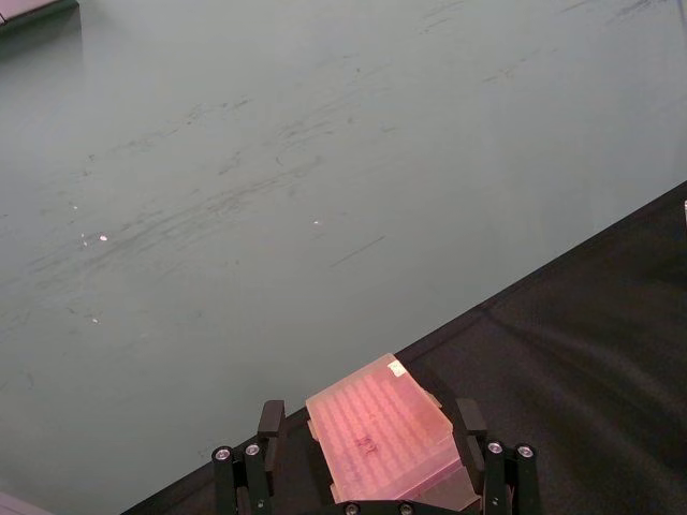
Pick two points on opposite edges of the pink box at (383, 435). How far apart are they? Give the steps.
True size ≈ 7.8 cm
Opposite edges: (328, 467), (436, 405)
Size in pixels = √((436 − 328)² + (467 − 405)²) = 125 px
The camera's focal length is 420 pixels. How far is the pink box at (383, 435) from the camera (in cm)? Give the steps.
Distance from the camera = focal length × true size / size in pixels = 420 × 7.8 / 125 = 26.2 cm
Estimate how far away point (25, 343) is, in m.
0.632
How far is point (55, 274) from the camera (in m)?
0.626
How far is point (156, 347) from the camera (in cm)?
69.8
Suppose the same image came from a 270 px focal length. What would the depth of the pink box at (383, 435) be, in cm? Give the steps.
Distance from the camera = focal length × true size / size in pixels = 270 × 7.8 / 125 = 16.8 cm
